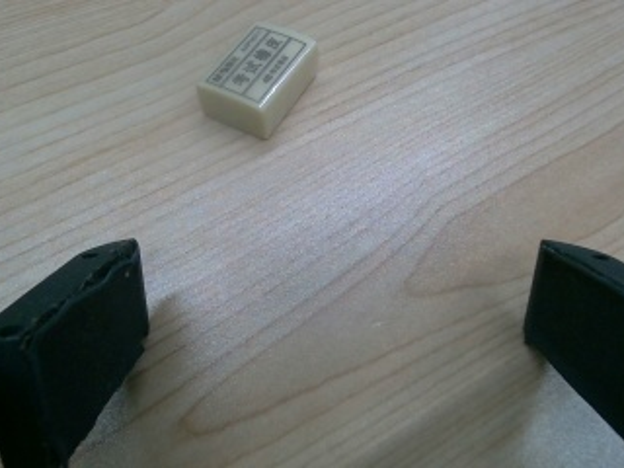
d(the spot at x=422, y=238, the spot at x=309, y=342) (centimetres)	4
farther from camera (the spot at x=334, y=38 vs the spot at x=309, y=342)	spot at x=334, y=38
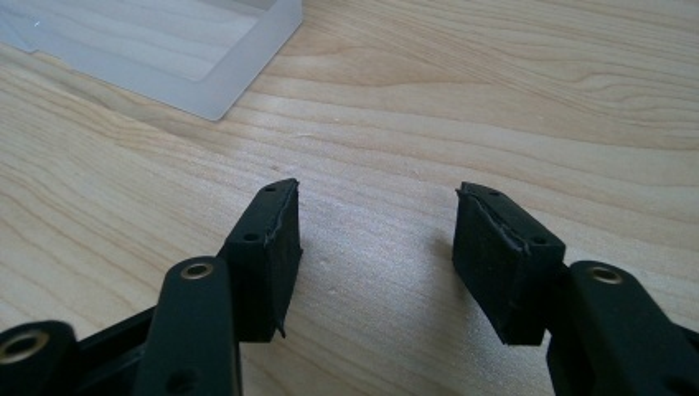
d(the spot at x=218, y=187, the spot at x=694, y=146) (centimetres)	17
farther from camera (the spot at x=365, y=47 vs the spot at x=231, y=81)	spot at x=365, y=47
